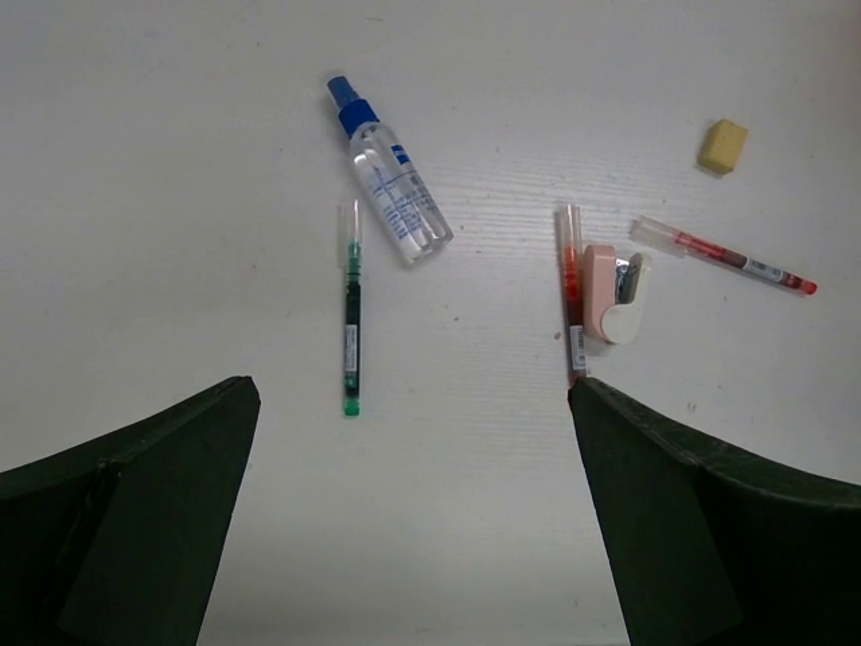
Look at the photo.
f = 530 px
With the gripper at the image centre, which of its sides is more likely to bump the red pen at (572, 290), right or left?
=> Right
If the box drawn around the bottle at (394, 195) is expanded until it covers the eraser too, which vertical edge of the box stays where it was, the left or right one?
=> Left
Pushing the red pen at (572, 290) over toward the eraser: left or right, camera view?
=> Right
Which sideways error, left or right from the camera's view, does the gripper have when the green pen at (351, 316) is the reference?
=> Right
